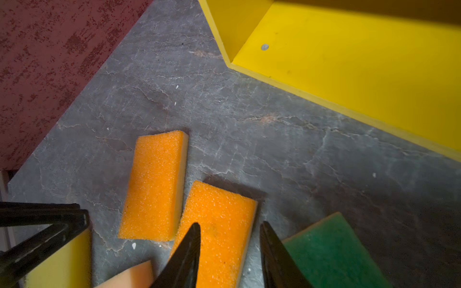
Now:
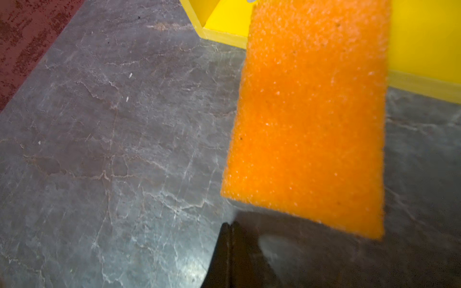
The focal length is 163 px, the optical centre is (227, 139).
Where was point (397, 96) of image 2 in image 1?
[343, 117]
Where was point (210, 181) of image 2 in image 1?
[232, 159]
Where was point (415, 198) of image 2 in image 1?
[342, 172]
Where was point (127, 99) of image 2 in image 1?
[175, 103]
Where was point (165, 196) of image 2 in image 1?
[203, 166]
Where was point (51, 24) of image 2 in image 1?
[107, 37]
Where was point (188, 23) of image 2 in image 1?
[219, 54]
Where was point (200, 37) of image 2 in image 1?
[228, 67]
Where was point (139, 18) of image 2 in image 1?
[182, 44]
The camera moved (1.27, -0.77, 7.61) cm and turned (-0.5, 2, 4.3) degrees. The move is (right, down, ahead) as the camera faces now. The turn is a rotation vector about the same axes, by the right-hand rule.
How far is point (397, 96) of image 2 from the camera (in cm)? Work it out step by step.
In image 1: (343, 117)
Lens distortion: small
With the camera's turn undone = (343, 117) rotated by (0.5, -2, -4.3) degrees = (333, 108)
Disparity in x = 333 - 397 = -64 px
Pixels from centre = 333 - 227 = 106 px
Depth = (focal length · move right - pixels from centre · move ahead) / disparity = (163 · 1.27 - 106 · 7.61) / (-64) = (207.01 - 806.66) / (-64) = -599.65 / (-64) = 9.4 cm
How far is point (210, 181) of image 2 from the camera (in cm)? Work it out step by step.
In image 1: (232, 159)
Lens distortion: small
With the camera's turn undone = (232, 159) rotated by (0.5, -2, -4.3) degrees = (228, 157)
Disparity in y = 157 - 181 = -24 px
Pixels from centre = 157 - 139 = 18 px
Depth = (focal length · move down - pixels from centre · move ahead) / disparity = (163 · (-0.77) - 18 · 7.61) / (-24) = (-125.51 - 136.98) / (-24) = -262.49 / (-24) = 10.9 cm
